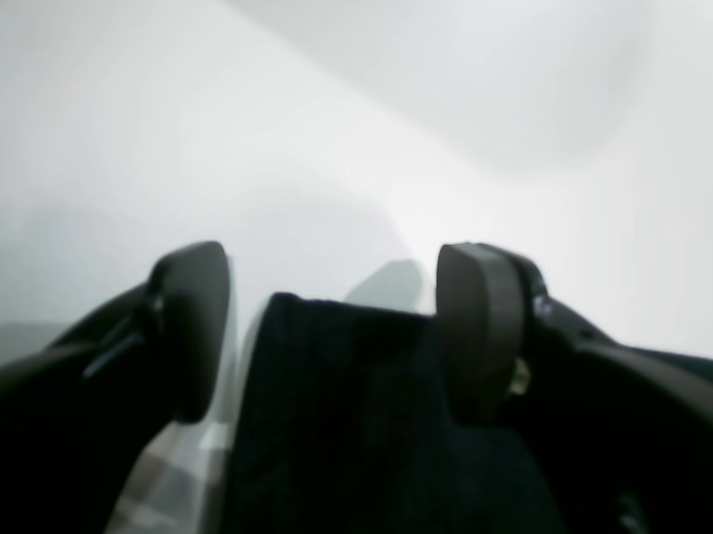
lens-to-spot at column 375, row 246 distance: 12.4 centimetres
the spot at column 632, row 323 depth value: 13.1 centimetres
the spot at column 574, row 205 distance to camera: 13.2 centimetres
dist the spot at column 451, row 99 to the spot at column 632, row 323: 8.7 centimetres
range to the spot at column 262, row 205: 12.2 centimetres
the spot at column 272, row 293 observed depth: 11.9 centimetres
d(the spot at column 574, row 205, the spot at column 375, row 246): 6.2 centimetres
